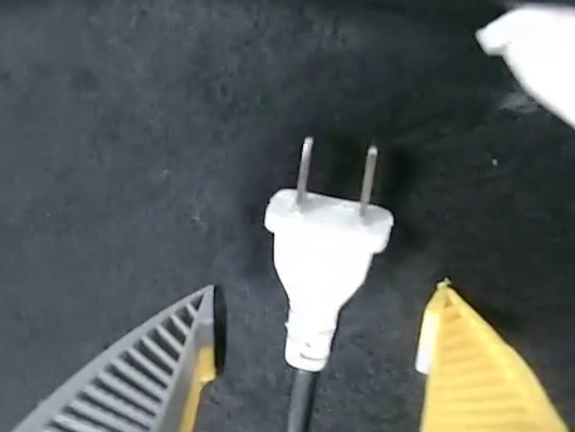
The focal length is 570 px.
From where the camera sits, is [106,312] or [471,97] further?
[106,312]

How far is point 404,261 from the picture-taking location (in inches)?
4.67

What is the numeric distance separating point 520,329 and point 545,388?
1.3 cm

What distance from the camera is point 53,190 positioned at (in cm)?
14.1

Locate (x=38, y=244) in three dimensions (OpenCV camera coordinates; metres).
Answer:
(-0.066, 0.008, 0.147)

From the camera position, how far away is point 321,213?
10.6cm

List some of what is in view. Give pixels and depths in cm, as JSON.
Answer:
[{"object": "white two-prong plug", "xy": [325, 257], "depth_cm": 10.6}]

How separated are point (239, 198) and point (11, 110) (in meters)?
0.064

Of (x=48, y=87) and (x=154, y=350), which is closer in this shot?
(x=154, y=350)

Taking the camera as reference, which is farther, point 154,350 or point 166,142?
point 166,142

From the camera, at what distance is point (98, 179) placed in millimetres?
136

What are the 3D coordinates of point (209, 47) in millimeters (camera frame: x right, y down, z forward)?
(-16, -35, 119)

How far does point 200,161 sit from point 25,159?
4.9 cm

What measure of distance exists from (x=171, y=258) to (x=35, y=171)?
1.66 inches

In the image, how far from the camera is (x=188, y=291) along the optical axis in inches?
5.38

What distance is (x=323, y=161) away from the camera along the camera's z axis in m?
0.118

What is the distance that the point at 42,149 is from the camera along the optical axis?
13.9cm

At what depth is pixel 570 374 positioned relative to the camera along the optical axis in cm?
11.5
